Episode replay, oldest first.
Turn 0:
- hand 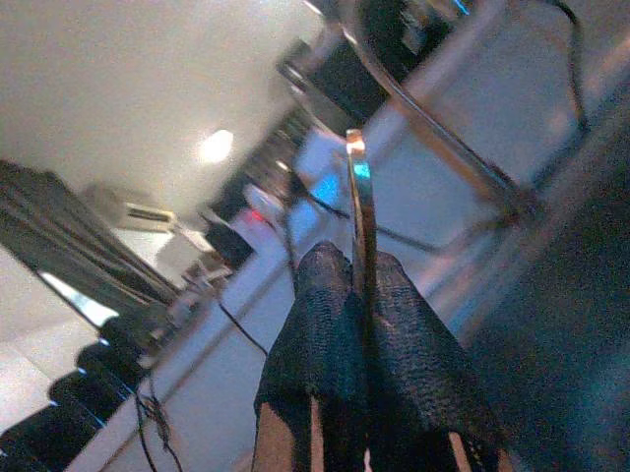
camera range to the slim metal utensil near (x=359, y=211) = 7 cm
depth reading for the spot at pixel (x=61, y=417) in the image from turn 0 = 60 cm
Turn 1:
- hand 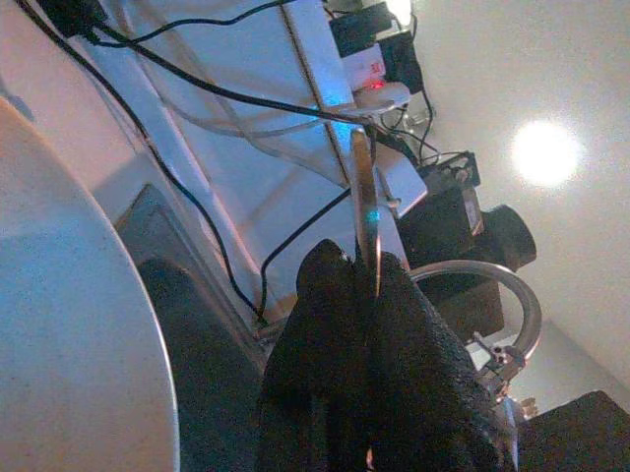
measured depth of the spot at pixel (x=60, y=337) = 13 cm
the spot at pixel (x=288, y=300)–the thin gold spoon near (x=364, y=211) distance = 50 cm
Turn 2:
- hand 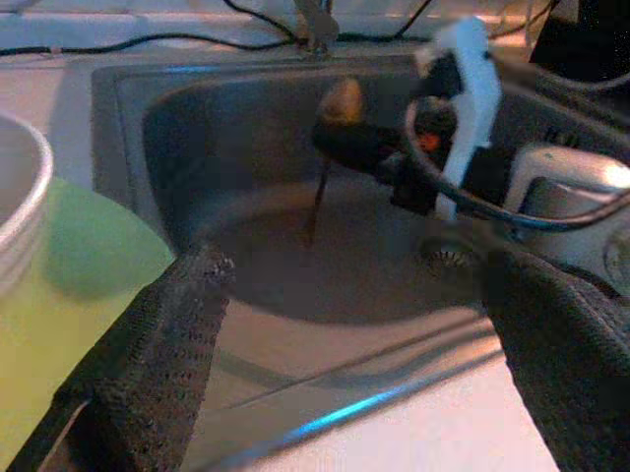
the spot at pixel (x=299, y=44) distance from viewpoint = 50 cm
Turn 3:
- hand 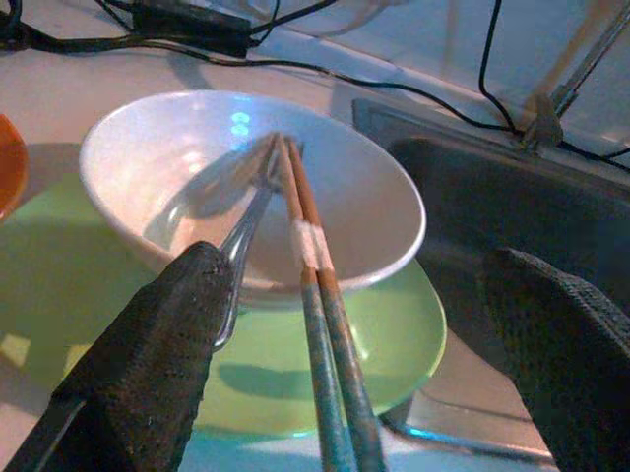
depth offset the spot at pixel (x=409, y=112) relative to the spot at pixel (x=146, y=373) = 46 cm
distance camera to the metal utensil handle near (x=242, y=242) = 18 cm
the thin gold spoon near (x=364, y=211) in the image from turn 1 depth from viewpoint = 8 cm
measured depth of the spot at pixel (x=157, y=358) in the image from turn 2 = 6 cm
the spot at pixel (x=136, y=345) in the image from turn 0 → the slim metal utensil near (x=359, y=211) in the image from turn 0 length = 60 cm
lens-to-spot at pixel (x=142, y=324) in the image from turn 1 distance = 14 cm
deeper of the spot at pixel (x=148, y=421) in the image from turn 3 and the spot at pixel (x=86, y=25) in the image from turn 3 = the spot at pixel (x=86, y=25) in the image from turn 3
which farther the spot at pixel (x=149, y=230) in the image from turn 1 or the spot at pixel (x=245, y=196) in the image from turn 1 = the spot at pixel (x=245, y=196) in the image from turn 1
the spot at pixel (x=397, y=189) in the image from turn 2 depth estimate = 25 cm
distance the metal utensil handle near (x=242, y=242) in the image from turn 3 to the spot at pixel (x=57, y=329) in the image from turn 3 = 8 cm
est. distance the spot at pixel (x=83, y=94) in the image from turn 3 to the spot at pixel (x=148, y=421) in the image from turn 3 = 34 cm
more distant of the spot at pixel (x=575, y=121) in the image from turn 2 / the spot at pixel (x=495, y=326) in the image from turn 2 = the spot at pixel (x=575, y=121) in the image from turn 2
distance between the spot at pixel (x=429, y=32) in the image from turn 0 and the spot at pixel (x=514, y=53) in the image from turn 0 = 13 cm
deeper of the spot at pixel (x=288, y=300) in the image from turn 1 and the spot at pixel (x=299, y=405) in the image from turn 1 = the spot at pixel (x=288, y=300) in the image from turn 1
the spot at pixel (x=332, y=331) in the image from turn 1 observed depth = 7 cm
